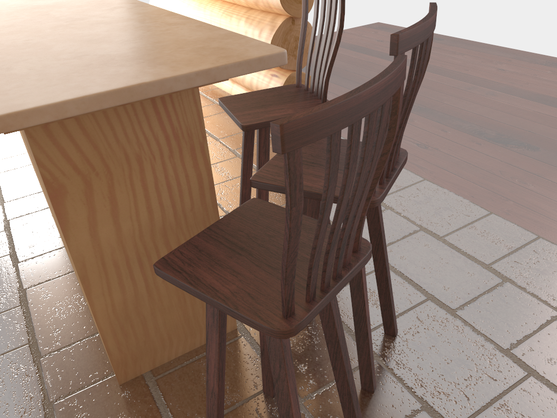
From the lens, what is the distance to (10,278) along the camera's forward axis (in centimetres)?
259

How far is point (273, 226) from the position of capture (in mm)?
1305

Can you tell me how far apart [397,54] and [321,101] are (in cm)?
99

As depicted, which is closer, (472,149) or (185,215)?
(185,215)

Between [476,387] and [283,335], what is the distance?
118cm

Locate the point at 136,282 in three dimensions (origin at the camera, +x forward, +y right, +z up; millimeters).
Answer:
(1778, -522, -270)

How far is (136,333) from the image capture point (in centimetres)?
188

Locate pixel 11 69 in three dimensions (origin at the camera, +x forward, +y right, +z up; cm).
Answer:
(133, -73, 38)

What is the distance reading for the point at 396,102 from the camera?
3.18 feet

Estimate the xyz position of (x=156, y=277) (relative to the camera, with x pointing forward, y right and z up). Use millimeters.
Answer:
(1817, -458, -257)

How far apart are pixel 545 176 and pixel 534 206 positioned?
0.41m

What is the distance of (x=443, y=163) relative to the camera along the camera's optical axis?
132 inches

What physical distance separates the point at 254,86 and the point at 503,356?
10.0 feet

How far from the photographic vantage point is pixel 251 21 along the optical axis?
12.9 ft

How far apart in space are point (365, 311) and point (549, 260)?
128 centimetres

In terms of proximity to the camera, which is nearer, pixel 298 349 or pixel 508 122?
pixel 298 349

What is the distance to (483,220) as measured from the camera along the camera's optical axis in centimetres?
274

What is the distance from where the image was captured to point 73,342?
216 centimetres

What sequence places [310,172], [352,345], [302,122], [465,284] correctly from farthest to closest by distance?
[465,284] → [352,345] → [310,172] → [302,122]

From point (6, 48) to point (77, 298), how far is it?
4.22 ft

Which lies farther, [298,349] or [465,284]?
[465,284]

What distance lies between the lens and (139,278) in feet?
5.84

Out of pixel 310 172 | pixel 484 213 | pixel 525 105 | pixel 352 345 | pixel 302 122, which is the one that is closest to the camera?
pixel 302 122
